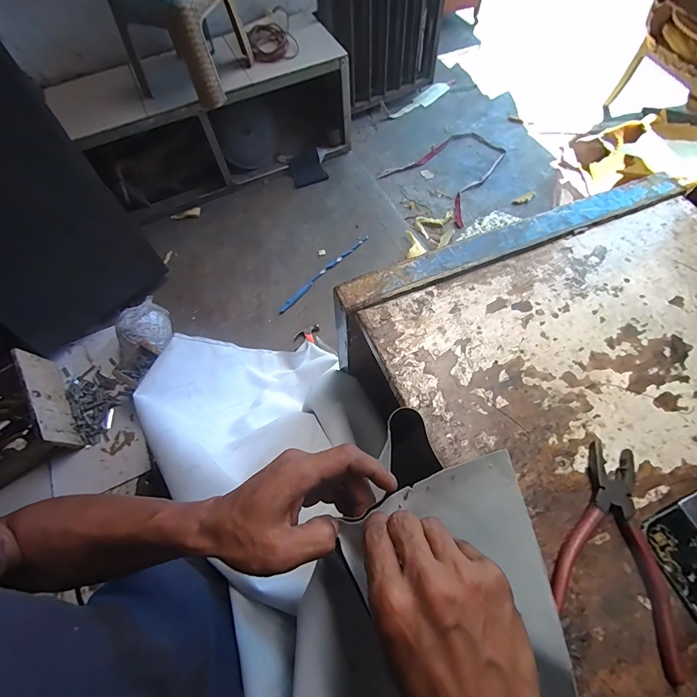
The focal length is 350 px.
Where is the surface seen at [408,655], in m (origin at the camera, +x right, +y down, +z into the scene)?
(0.031, 0.162, 0.186)

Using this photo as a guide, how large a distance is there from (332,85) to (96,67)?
973 millimetres

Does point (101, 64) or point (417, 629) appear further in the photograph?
point (101, 64)

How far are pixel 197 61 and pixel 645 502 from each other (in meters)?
1.56

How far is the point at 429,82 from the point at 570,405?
237.3 centimetres

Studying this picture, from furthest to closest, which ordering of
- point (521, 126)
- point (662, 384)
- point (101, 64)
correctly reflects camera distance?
1. point (521, 126)
2. point (101, 64)
3. point (662, 384)

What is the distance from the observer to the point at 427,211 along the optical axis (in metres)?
1.72

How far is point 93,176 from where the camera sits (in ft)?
3.86

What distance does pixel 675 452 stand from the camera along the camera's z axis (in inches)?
15.34

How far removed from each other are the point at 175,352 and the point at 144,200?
91.0cm

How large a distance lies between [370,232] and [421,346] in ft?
3.68

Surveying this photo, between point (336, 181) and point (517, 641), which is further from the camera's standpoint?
point (336, 181)

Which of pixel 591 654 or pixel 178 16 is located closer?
pixel 591 654

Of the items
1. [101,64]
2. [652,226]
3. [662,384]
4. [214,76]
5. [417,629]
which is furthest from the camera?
[101,64]

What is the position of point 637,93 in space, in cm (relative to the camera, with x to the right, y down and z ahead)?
(158.9, -140.1, 194.1)

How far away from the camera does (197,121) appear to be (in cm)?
132.6

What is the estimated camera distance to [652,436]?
1.306 ft

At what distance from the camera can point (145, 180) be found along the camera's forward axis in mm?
1437

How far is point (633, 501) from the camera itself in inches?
14.54

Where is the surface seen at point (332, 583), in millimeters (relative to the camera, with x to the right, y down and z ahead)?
(-15, 218, 327)

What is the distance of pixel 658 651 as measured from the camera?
0.31m

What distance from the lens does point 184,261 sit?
1.41m

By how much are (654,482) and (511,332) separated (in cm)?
21.7
